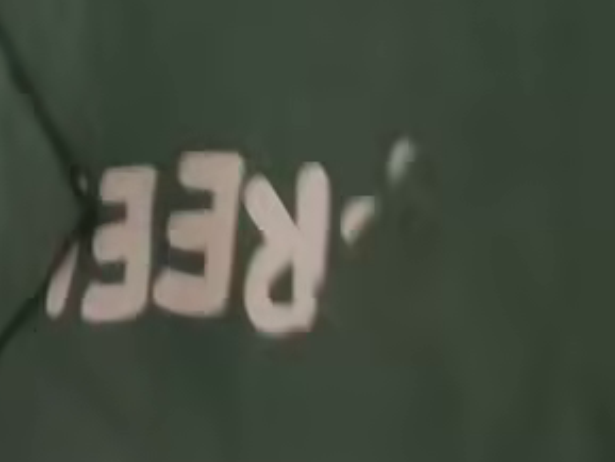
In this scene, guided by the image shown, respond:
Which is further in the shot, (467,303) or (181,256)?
(181,256)

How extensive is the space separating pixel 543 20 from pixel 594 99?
0.098ft

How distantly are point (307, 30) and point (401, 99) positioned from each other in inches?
1.97

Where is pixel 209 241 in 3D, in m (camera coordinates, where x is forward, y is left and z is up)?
(0.418, 0.032, -0.003)

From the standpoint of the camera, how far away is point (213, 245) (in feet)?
1.364

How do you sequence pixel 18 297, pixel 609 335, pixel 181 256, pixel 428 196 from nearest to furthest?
pixel 609 335
pixel 428 196
pixel 181 256
pixel 18 297

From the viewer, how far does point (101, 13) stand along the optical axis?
0.489 m

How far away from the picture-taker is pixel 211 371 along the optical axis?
0.404 meters

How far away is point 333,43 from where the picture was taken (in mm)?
397

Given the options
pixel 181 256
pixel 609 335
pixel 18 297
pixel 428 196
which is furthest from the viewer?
pixel 18 297

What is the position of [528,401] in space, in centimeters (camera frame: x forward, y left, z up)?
(32.1, -5.5, -4.2)

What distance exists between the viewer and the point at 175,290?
425 millimetres

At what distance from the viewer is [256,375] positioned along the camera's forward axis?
0.390 metres

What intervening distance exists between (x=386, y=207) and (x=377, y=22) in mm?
59

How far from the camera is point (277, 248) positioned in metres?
0.395

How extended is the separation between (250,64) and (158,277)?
78 millimetres

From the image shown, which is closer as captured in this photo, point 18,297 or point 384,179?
point 384,179

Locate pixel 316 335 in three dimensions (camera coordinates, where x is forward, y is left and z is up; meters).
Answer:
(0.377, -0.002, -0.030)

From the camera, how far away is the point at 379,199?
1.214 ft

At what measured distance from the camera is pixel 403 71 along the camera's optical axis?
37.4 centimetres

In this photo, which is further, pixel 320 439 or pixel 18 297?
pixel 18 297

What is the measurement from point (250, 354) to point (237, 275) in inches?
1.05

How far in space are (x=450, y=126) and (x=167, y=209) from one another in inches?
4.74
